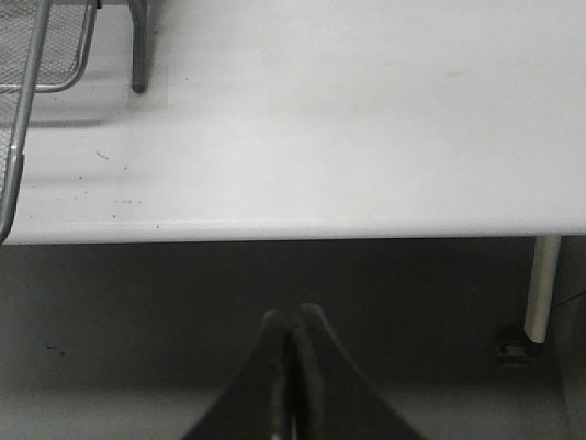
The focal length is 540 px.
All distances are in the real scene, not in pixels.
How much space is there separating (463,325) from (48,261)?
2.799 ft

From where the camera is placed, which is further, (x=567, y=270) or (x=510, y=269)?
(x=510, y=269)

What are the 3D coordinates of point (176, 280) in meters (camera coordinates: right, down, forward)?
(-0.239, 0.123, 1.109)

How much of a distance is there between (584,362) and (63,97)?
86.0 centimetres

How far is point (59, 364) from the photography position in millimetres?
1068

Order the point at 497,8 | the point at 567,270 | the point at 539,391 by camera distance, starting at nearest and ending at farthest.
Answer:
the point at 497,8
the point at 567,270
the point at 539,391

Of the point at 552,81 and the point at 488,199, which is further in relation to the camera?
the point at 552,81

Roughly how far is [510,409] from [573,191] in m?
0.761

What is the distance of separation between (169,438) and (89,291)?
1.086 ft

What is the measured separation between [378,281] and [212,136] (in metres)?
0.763

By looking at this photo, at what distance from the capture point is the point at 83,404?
41.11 inches

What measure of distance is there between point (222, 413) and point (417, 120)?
360 mm

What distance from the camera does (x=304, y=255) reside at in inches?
44.27

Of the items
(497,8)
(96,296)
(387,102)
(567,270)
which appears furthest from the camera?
(96,296)

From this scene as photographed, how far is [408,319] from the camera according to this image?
108.0 centimetres

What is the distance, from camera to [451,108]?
16.05 inches

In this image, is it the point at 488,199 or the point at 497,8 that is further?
the point at 497,8

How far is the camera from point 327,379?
83mm

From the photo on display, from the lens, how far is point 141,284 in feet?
3.637

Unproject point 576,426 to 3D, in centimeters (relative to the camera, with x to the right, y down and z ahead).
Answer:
(48.0, 34.8, 93.8)

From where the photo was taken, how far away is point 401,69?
421 millimetres

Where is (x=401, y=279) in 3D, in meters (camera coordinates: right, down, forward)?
(0.220, 0.120, 1.106)

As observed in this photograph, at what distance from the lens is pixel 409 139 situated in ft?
1.309
